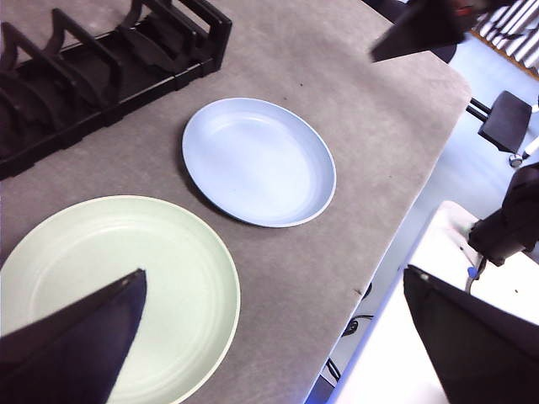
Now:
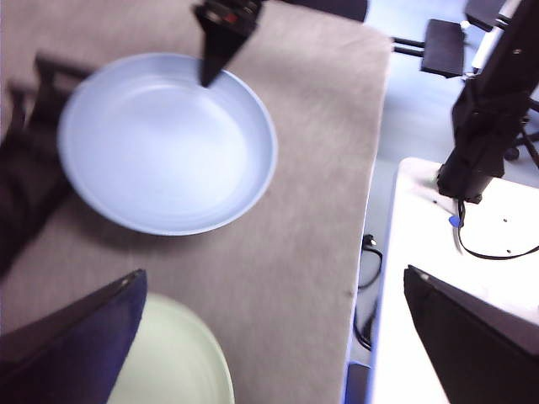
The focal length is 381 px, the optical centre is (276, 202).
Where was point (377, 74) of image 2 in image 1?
[449, 117]
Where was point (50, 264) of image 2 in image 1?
[113, 157]
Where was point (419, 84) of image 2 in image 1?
[471, 147]
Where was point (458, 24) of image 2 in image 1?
[529, 106]
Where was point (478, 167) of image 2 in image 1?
[515, 233]
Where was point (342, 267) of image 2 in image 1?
[360, 268]
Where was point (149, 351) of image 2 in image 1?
[175, 265]
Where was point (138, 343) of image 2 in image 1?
[168, 255]
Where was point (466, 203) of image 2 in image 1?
[488, 261]
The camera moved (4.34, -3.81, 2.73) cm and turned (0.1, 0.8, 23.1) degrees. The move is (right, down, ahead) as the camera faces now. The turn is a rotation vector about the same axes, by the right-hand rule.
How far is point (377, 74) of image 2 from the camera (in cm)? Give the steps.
In image 1: (449, 117)
Lens distortion: small
Without the rotation = (449, 117) rotated by (-0.1, -0.8, -23.1) degrees = (396, 59)
Parallax in x = 396 - 377 = 19 px
Pixels from centre = 396 - 276 = 120 px
Depth = (focal length * move right - pixels from centre * move ahead) / parallax = (381 * 4.34 - 120 * 2.73) / 19 = (1653.54 - 327.6) / 19 = 1325.94 / 19 = 69.8 cm
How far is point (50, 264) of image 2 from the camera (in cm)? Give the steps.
In image 1: (113, 157)
Lens distortion: small
Without the rotation = (113, 157) rotated by (-0.1, -0.8, -23.1) degrees = (102, 226)
Parallax in x = 102 - 50 = 52 px
Pixels from centre = 102 - 276 = -174 px
Depth = (focal length * move right - pixels from centre * move ahead) / parallax = (381 * 4.34 - (-174) * 2.73) / 52 = (1653.54 - (-475.02)) / 52 = 2128.56 / 52 = 40.9 cm
